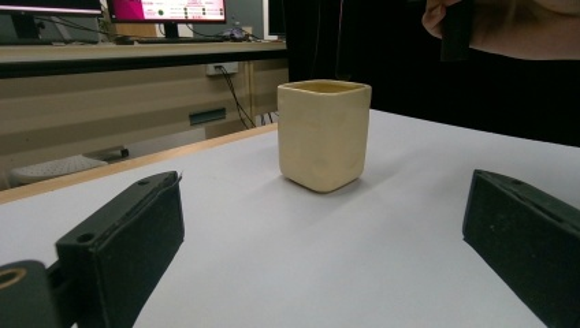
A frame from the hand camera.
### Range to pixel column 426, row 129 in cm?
Roughly 54.3 cm.

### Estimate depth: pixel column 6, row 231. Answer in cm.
26.5 cm, roughly.

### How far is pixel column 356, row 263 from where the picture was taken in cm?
22.7 cm, roughly.

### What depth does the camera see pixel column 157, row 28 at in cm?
171.7 cm.

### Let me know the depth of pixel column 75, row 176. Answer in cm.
Close to 41.3 cm.

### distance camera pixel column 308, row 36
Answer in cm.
Approximately 125.7 cm.

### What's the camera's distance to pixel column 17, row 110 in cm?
The camera is 105.8 cm from pixel column 17, row 110.

